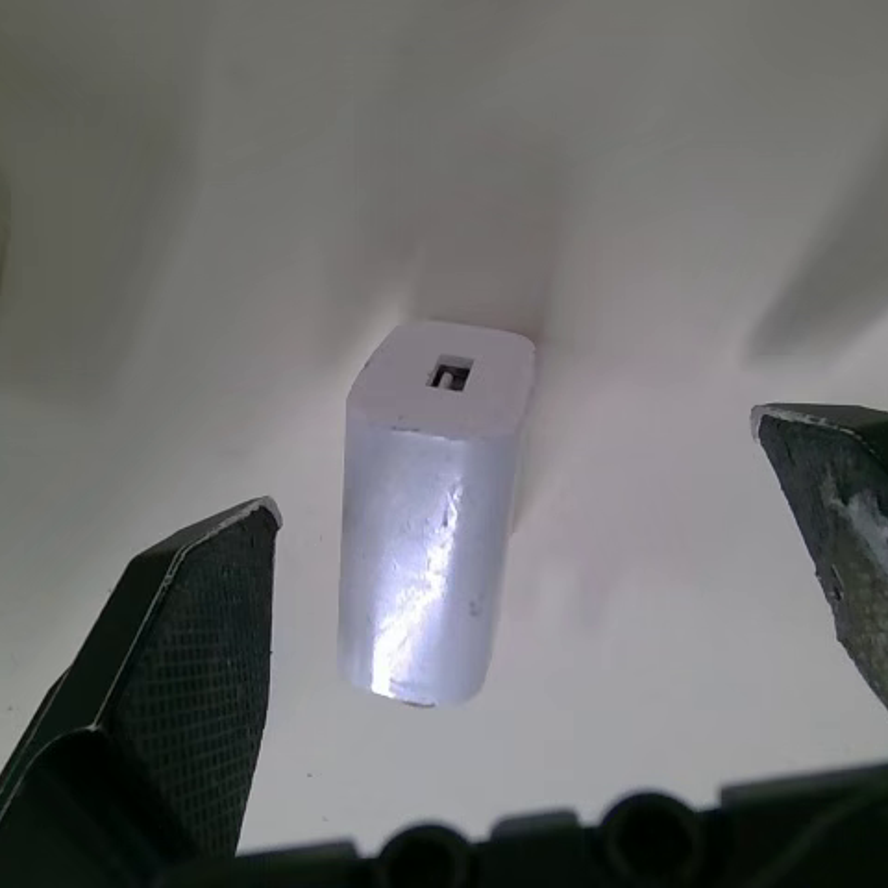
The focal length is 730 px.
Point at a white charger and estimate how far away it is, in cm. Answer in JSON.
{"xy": [426, 518], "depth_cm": 9.5}
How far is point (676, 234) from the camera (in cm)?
10.8
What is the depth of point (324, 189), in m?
0.11
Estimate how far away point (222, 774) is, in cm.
7.7
